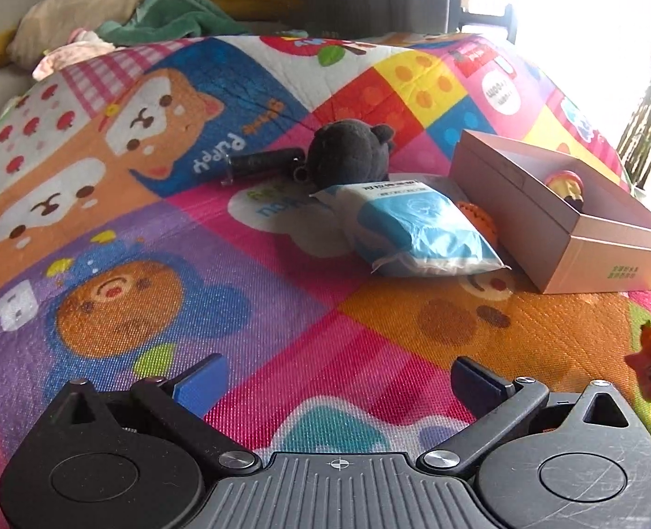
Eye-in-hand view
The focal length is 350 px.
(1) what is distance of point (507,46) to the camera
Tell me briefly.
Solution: Point (507,46) sits about 496 millimeters away.
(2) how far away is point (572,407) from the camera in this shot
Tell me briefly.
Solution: The camera is 73 millimeters from point (572,407).
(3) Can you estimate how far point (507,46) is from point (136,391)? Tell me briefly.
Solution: About 726 millimeters.
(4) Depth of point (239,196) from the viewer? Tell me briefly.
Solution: The depth is 304 millimeters.
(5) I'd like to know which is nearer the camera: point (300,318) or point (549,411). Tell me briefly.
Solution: Point (549,411) sits closer.
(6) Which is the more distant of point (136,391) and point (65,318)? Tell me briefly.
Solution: Point (65,318), I'd say.
